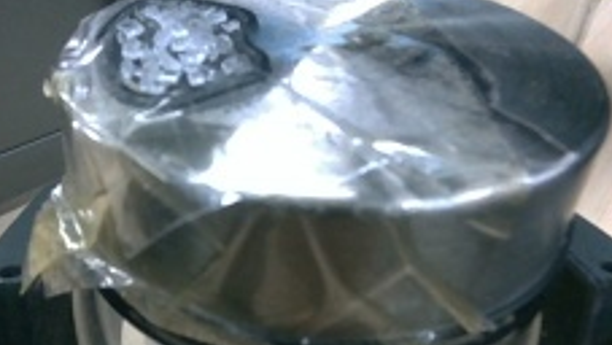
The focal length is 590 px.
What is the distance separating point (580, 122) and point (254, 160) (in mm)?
34

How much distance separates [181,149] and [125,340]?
25 millimetres

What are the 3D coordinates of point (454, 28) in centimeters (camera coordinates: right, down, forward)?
(1.9, -1.9, 7.9)

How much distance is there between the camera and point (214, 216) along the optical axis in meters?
0.05

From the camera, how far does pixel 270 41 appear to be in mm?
72

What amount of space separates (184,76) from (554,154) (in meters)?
0.04

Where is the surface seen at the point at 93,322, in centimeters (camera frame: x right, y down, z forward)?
(-2.6, 1.8, 6.8)

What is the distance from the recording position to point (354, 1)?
0.273 ft

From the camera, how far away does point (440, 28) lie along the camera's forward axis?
0.08 m

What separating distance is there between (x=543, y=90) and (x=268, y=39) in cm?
3.2

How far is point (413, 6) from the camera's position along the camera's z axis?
0.275ft

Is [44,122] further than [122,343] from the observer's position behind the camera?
Yes

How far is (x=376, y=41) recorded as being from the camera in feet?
0.24

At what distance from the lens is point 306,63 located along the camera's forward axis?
0.07 m

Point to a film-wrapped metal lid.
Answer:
[327,125]

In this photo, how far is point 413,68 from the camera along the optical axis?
0.227 feet

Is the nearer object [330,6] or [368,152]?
[368,152]

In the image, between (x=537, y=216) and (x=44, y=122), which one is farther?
(x=44, y=122)
